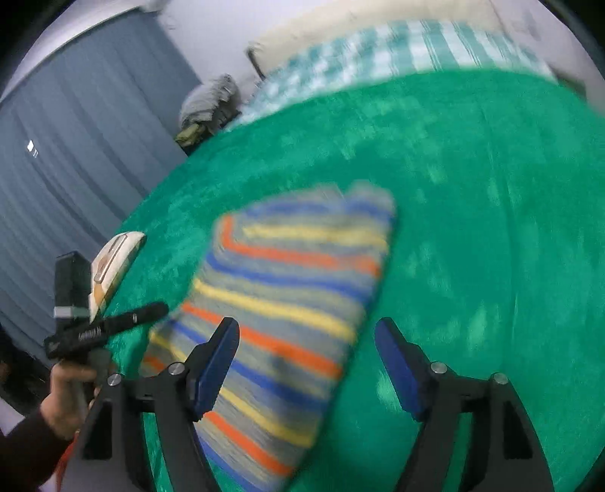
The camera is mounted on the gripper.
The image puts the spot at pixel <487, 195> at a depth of 0.161 metres.
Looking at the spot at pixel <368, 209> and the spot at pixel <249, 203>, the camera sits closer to the spot at pixel <368, 209>.
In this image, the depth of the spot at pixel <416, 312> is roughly 0.144 metres.
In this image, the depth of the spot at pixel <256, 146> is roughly 0.523 metres.
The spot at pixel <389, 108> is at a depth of 0.350 metres.
